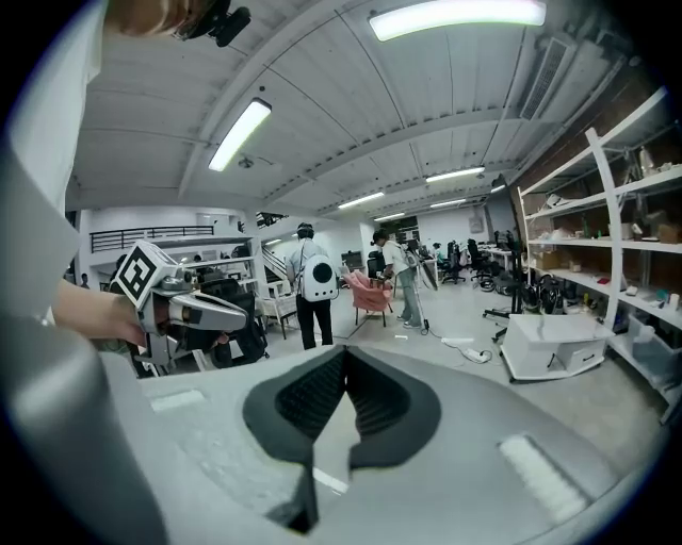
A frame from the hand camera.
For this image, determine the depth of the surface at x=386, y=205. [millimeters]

About 5364mm

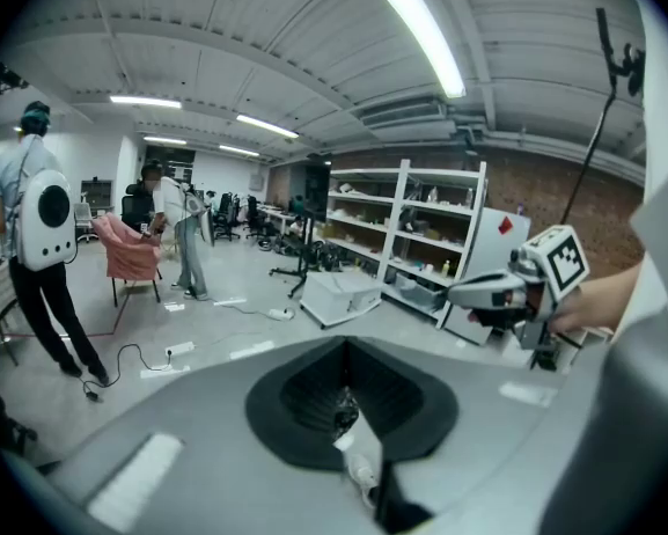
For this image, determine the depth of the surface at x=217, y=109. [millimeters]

About 2250mm

